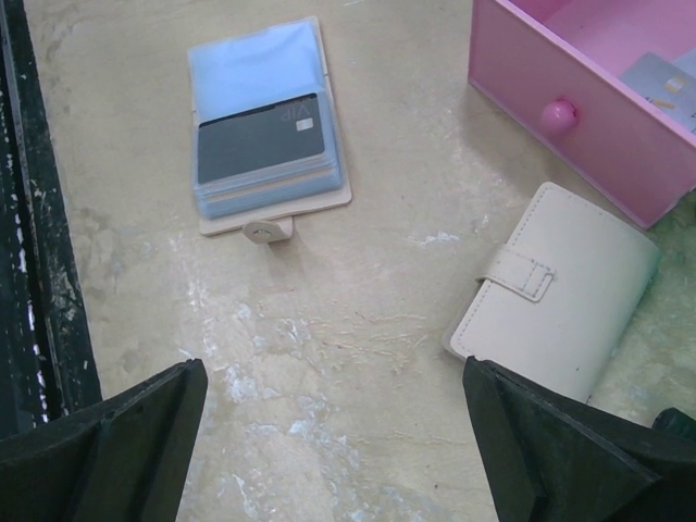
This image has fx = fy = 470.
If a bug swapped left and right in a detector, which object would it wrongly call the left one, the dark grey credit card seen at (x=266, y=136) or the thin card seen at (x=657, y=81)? the thin card
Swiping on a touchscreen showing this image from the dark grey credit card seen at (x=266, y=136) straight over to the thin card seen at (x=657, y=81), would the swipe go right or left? right
